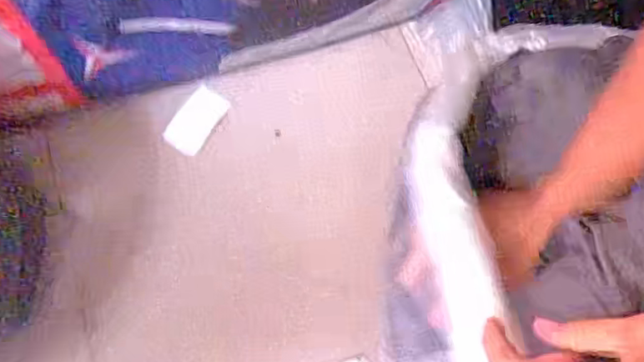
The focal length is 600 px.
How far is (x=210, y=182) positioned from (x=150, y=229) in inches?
4.92

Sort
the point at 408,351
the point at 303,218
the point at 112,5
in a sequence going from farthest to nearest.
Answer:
the point at 303,218
the point at 112,5
the point at 408,351

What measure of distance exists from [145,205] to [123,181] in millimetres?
52

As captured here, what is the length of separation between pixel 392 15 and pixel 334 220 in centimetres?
36.1

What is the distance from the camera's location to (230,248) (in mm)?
1015

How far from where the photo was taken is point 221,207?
3.350 feet

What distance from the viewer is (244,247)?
1020 millimetres

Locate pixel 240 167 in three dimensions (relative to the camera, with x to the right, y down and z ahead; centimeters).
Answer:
(-13.9, -2.4, 103.1)

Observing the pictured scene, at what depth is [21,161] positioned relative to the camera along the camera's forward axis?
0.907 metres

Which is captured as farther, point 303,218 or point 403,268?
point 303,218

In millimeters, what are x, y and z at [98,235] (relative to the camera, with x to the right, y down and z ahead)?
(-356, 87, 956)

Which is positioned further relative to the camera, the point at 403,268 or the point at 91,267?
the point at 91,267

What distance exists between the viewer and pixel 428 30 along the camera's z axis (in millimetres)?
1005

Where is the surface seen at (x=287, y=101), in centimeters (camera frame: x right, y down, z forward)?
(-5.9, -13.7, 103.1)

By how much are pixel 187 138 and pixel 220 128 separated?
0.058 metres

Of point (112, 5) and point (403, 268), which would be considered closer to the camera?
point (403, 268)

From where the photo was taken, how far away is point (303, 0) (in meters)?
0.912

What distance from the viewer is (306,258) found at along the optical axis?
1032 millimetres

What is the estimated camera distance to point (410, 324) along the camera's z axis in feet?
1.581

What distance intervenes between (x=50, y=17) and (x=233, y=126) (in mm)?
329

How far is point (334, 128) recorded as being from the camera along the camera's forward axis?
104.9 cm

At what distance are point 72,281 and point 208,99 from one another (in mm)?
357

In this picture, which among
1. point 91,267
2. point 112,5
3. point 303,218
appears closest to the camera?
point 112,5
